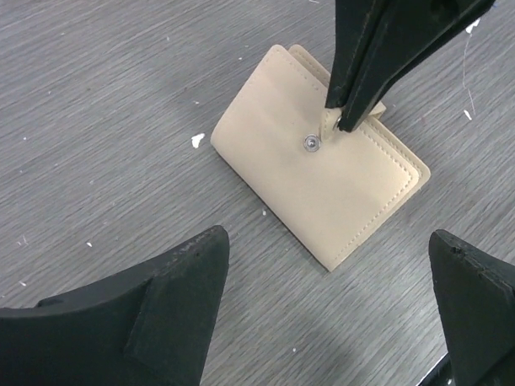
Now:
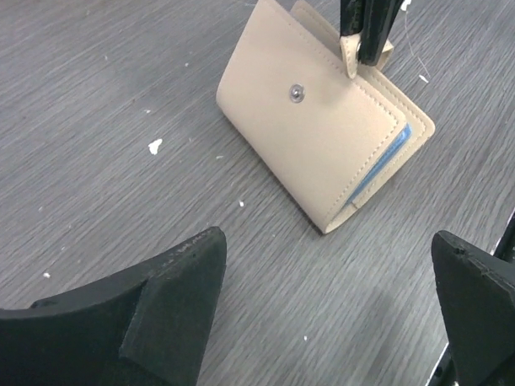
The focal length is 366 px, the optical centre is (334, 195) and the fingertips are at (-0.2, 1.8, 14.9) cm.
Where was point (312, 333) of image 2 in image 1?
[301, 346]
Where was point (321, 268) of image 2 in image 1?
[322, 289]
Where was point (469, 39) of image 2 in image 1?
out of view
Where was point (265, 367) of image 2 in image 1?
[254, 368]
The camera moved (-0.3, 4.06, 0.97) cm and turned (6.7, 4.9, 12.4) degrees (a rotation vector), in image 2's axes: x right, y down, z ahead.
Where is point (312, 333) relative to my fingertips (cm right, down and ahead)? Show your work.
Match in image 1: (301, 346)
Lens distortion: small
Without the rotation = (301, 346) rotated by (-6.7, -4.9, -12.4) degrees = (307, 407)
Disparity in y = 407 - 333 = 74 px
Pixels from centre = 407 - 195 = 212 px
Depth = (focal length × move down - pixels from centre × move ahead) / disparity = (366 × 4.06 - 212 × 0.97) / 74 = (1485.96 - 205.64) / 74 = 1280.32 / 74 = 17.3 cm
Right of the camera = (x - centre x) × depth / focal length = (312 - 334) × 17.3 / 366 = -1.0 cm
Down from the camera = (y - centre y) × depth / focal length = (333 - 195) × 17.3 / 366 = 6.5 cm
Offset = (right, down, depth) - fingertips = (-1.0, 6.5, 17.3) - (-0.2, 1.8, 14.9) = (-0.8, 4.7, 2.4) cm
Would the fingertips close on that exact spot? no
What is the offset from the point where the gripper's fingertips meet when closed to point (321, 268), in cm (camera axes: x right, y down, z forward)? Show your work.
Match in image 1: (322, 289)
Lens distortion: small
Without the rotation = (322, 289) rotated by (-6.7, -4.9, -12.4) degrees = (316, 340)
Disparity in y = 340 - 268 = 72 px
Pixels from centre = 340 - 195 = 145 px
Depth = (focal length × move down - pixels from centre × move ahead) / disparity = (366 × 4.06 - 145 × 0.97) / 72 = (1485.96 - 140.65) / 72 = 1345.31 / 72 = 18.7 cm
Right of the camera = (x - centre x) × depth / focal length = (321 - 334) × 18.7 / 366 = -0.7 cm
Down from the camera = (y - centre y) × depth / focal length = (268 - 195) × 18.7 / 366 = 3.7 cm
Offset = (right, down, depth) - fingertips = (-0.7, 3.7, 18.7) - (-0.2, 1.8, 14.9) = (-0.5, 1.9, 3.8) cm
Would the fingertips close on that exact spot? no
